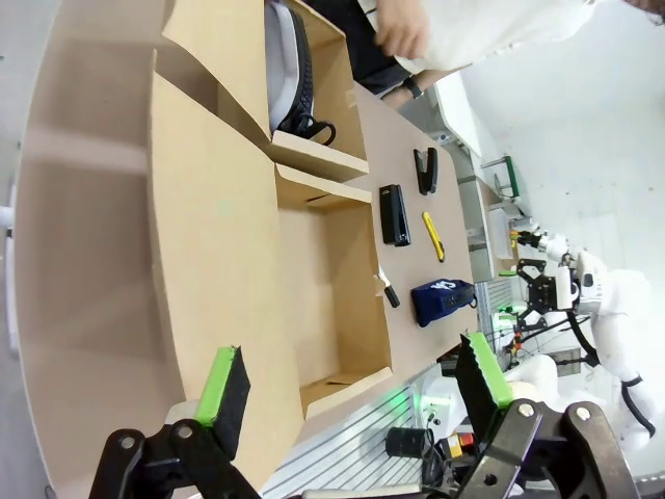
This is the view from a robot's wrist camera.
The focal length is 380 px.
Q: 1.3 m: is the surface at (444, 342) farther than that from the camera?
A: No
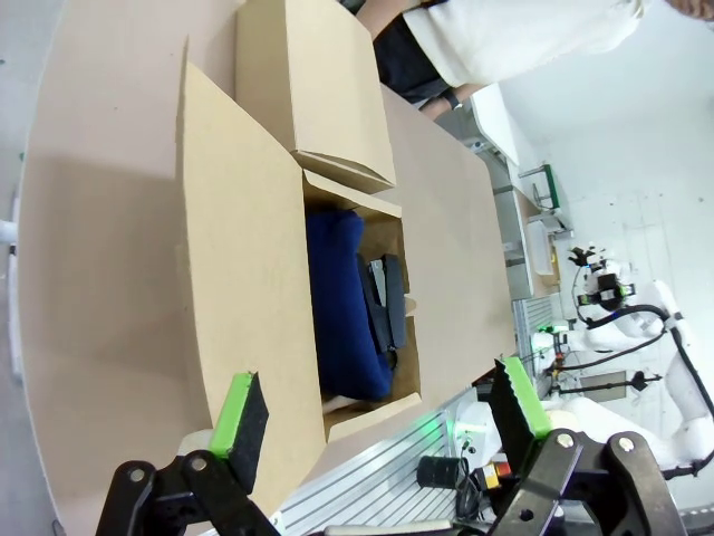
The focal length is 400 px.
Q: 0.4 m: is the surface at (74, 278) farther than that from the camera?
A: No
